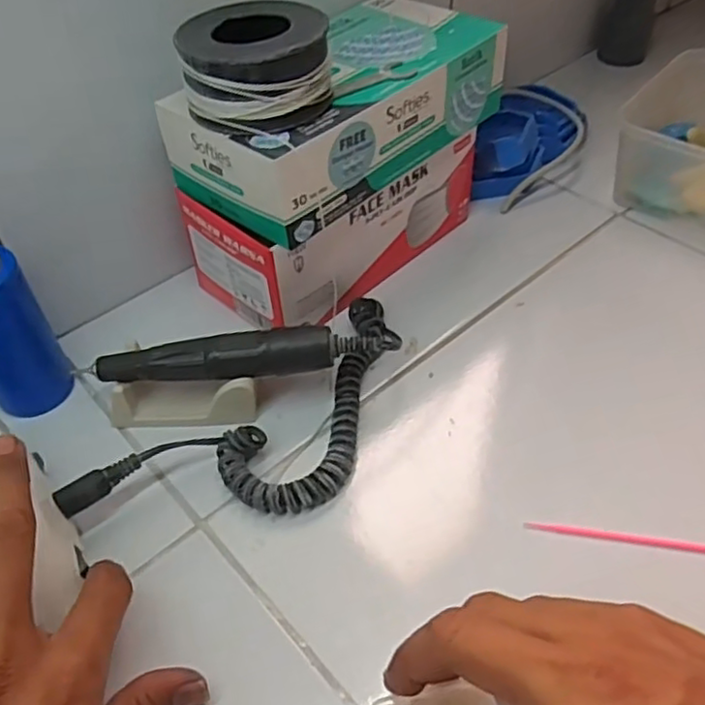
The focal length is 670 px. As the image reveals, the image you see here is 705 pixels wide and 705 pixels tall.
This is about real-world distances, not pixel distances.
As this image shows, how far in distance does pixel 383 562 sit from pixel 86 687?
634 mm

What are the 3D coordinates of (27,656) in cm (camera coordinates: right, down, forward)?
(-11.7, 10.9, 23.8)

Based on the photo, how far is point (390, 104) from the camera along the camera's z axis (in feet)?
1.260

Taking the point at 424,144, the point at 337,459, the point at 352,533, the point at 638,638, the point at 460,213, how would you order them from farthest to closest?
the point at 352,533 > the point at 460,213 > the point at 424,144 > the point at 337,459 > the point at 638,638

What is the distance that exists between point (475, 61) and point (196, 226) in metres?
0.210

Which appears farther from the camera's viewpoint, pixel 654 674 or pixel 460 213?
pixel 460 213

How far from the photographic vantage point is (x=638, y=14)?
0.664m

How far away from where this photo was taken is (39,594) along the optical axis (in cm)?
29.1

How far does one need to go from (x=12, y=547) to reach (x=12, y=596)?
0.018 metres

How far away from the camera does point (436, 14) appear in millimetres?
456

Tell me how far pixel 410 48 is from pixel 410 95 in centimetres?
5.4

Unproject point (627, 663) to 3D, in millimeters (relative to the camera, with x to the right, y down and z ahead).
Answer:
(88, 100, 217)

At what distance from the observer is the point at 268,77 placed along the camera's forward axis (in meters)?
0.339

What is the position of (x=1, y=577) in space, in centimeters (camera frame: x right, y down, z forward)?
(-13.0, 8.4, 24.6)

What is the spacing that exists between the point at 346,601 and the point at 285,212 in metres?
0.606

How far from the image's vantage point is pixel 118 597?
28.6 cm

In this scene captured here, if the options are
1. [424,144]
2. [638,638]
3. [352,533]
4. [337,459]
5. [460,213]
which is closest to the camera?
[638,638]

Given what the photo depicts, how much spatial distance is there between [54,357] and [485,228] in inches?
13.49

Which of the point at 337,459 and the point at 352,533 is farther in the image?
the point at 352,533

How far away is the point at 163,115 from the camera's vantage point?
1.303 feet

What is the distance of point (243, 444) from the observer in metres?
0.382

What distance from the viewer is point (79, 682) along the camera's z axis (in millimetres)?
241

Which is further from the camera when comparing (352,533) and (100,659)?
(352,533)
